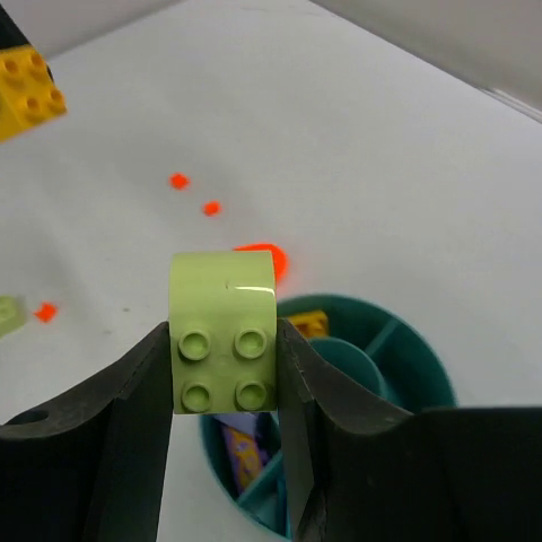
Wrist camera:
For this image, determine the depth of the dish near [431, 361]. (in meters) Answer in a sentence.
Along the camera's viewing axis, the dish near [431, 361] is 0.264 m out.
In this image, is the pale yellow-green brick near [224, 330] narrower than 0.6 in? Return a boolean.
false
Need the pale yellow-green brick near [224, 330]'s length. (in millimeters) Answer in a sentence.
Based on the photo, the length of the pale yellow-green brick near [224, 330] is estimated at 49 mm.
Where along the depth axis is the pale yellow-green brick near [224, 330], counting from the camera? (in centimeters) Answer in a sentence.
The distance from the camera to the pale yellow-green brick near [224, 330] is 13.1 cm.
